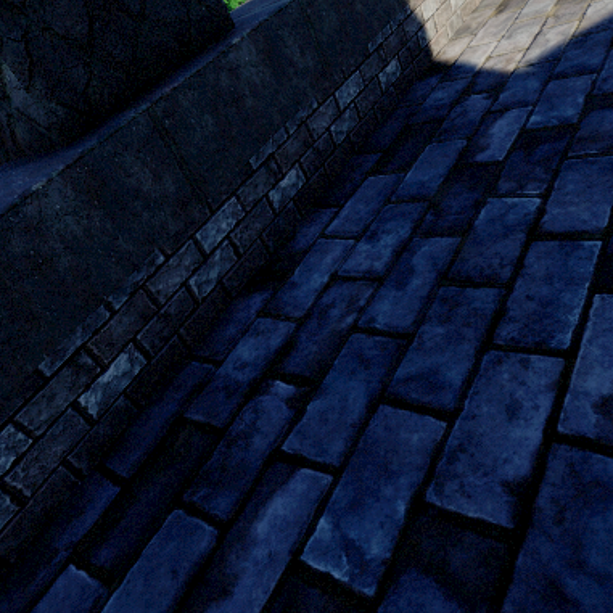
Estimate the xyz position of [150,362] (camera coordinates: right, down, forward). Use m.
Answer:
(-0.74, 0.26, 2.40)

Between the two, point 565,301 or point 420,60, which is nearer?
point 565,301

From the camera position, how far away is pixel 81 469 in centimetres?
218

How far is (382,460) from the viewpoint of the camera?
170 cm

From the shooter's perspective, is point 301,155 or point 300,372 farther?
point 301,155

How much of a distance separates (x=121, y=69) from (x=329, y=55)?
4.57 ft

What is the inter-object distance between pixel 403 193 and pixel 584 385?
1.58m

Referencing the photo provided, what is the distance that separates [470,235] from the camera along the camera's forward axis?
7.83 feet

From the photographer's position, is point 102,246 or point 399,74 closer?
point 102,246

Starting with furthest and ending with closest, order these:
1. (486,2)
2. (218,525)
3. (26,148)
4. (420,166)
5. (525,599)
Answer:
(486,2)
(420,166)
(26,148)
(218,525)
(525,599)

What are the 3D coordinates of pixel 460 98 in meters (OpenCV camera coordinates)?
(1.07, -1.45, 3.57)

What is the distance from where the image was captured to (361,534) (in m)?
1.54

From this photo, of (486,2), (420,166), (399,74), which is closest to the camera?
(420,166)

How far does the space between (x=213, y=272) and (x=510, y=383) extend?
1.54 m

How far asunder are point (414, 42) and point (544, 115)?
1637mm

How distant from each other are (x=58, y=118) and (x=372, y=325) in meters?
1.66

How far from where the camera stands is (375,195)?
3.01 m

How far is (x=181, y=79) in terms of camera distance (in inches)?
94.3

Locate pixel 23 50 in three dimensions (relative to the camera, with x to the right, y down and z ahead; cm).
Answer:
(-119, -108, 208)

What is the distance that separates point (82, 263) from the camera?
2.08m

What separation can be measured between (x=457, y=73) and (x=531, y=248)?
2340 mm

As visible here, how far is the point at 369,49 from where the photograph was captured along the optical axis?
360 centimetres

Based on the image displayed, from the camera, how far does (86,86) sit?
2.30 metres
